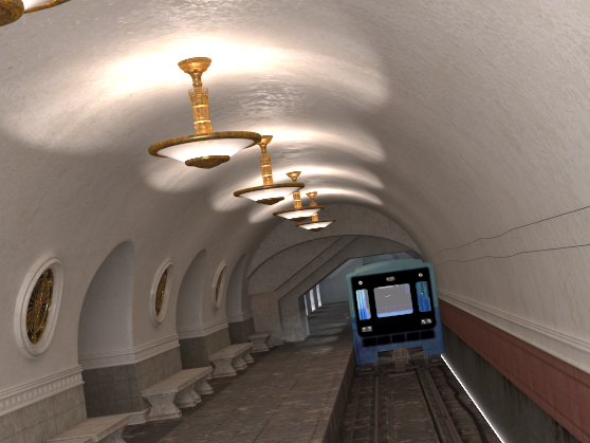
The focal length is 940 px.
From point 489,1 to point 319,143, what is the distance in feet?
31.2

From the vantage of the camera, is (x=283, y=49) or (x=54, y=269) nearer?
(x=283, y=49)

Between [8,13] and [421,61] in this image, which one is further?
[421,61]

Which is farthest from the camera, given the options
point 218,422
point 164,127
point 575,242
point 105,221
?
point 218,422

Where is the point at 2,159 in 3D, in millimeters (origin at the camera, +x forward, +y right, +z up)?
(8285, -2533, 536)

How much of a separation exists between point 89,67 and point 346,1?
8.60 feet

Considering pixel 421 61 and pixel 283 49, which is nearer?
pixel 421 61

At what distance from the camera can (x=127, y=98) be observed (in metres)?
9.02

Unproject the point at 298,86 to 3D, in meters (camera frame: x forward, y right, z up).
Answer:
(9.58, 0.04, 1.36)

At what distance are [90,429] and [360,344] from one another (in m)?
12.1

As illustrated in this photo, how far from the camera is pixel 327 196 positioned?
24383 mm

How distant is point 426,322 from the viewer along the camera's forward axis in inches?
883

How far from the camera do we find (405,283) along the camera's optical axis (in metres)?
22.6

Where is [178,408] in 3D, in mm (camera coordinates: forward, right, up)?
(15298, -1912, -3067)

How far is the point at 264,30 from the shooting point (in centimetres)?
741

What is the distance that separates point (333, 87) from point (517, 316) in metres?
3.38

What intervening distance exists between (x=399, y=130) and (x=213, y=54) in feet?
8.78

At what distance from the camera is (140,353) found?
15476mm

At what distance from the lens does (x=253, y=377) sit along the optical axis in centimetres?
1994

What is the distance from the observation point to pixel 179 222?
16130 millimetres

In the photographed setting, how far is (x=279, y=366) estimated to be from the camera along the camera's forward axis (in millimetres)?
21813

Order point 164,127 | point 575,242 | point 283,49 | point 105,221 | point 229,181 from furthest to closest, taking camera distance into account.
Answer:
point 229,181
point 105,221
point 164,127
point 283,49
point 575,242

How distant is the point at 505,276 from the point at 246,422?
15.8 ft
